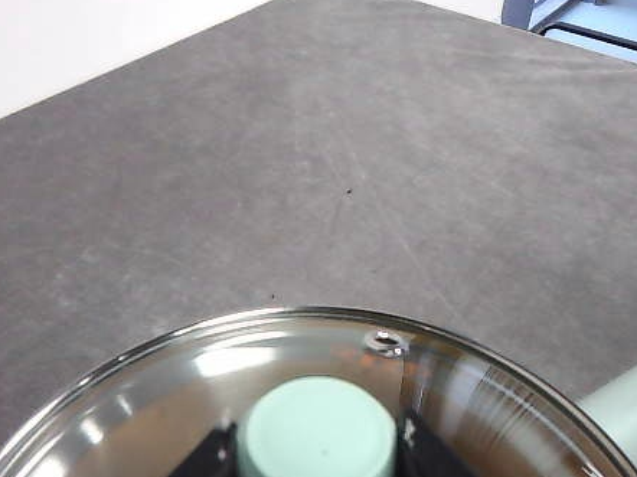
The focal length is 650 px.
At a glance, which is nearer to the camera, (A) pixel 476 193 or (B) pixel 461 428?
(B) pixel 461 428

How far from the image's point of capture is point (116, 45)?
25.28 inches

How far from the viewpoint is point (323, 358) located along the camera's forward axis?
0.603 ft

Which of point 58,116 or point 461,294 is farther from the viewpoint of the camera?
point 58,116

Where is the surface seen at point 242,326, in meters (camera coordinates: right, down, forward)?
(-0.022, 0.025, 0.187)

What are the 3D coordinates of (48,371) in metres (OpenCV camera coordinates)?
(-0.149, 0.073, 0.357)

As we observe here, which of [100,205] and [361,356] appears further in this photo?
[100,205]

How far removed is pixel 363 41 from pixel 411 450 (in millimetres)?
670

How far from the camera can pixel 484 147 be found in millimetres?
561

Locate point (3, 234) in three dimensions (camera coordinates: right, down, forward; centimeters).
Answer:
(-21.4, -0.3, 44.7)

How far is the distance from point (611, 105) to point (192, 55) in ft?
1.347

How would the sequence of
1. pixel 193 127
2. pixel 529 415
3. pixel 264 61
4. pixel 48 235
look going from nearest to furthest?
1. pixel 529 415
2. pixel 48 235
3. pixel 193 127
4. pixel 264 61

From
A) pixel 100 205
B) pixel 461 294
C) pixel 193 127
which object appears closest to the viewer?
pixel 461 294

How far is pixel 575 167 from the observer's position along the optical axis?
539 mm

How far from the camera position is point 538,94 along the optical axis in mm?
639

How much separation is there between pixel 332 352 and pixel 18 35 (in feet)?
1.610

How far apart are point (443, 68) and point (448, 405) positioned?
0.555 metres

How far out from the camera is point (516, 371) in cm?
17.8

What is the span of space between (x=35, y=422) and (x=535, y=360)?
0.961 feet

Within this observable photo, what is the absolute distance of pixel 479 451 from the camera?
6.65 inches

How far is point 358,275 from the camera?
16.87 inches

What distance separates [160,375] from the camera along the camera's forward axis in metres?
0.176

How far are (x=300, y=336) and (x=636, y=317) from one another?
0.984ft
